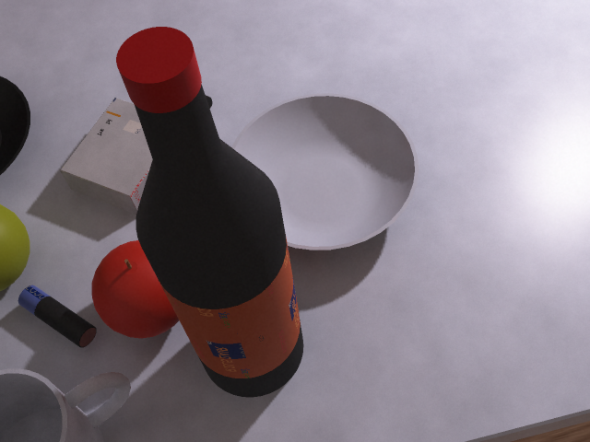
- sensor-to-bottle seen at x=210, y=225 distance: 33.5 cm
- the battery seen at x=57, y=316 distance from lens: 53.5 cm
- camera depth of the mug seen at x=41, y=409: 51.1 cm
